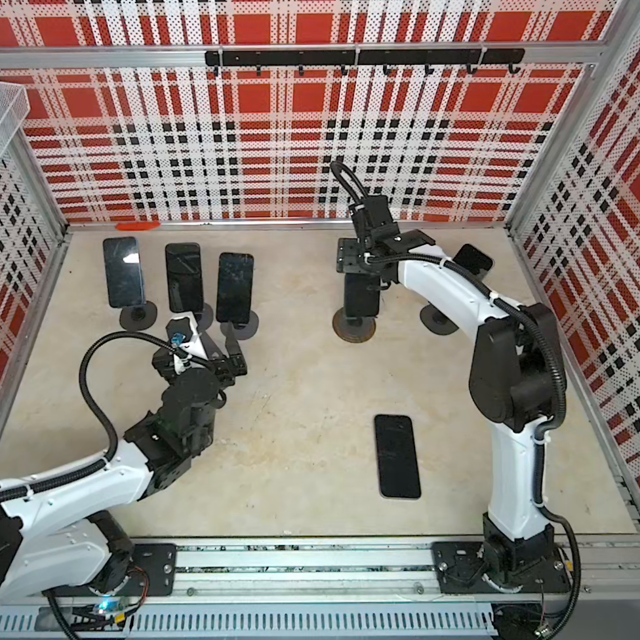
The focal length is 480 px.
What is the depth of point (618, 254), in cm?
91.4
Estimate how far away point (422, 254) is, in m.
0.69
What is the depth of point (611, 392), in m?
0.94
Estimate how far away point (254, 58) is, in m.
0.90
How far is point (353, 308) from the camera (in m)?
0.96
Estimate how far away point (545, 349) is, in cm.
55.4
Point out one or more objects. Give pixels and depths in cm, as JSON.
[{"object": "tilted front black phone", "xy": [398, 469], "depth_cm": 84.3}, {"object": "stand", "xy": [139, 318], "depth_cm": 104.1}, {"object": "black hook rail", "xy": [471, 58], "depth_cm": 89.4}, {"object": "black phone", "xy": [117, 250], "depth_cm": 99.4}]
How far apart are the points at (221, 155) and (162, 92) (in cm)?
20.1
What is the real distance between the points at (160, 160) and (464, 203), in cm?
77.4
